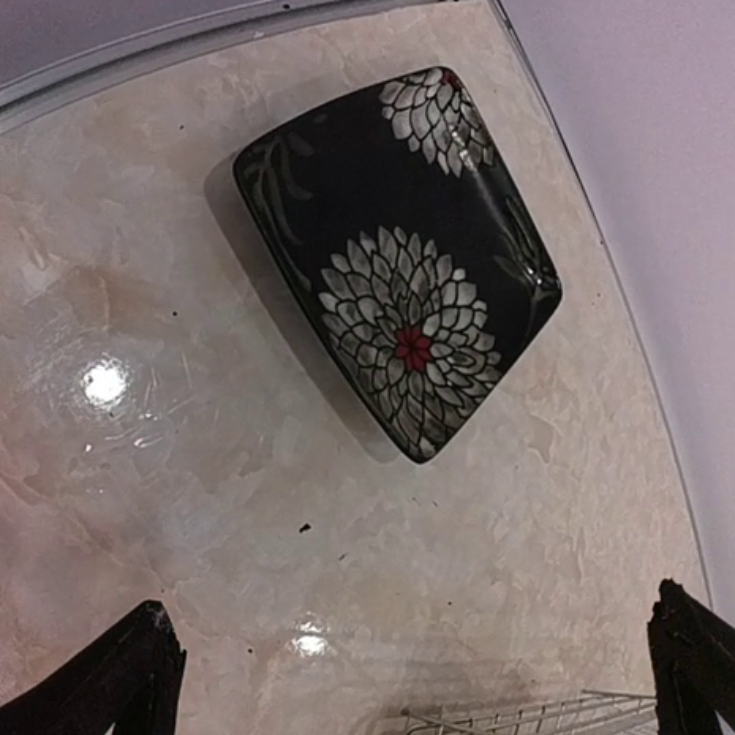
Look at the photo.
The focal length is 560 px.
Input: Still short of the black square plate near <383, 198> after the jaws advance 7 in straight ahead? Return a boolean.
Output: True
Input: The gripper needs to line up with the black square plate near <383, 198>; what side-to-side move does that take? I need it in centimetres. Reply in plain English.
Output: The left-right offset of the black square plate near <383, 198> with respect to the end effector is 1.2 cm to the left.
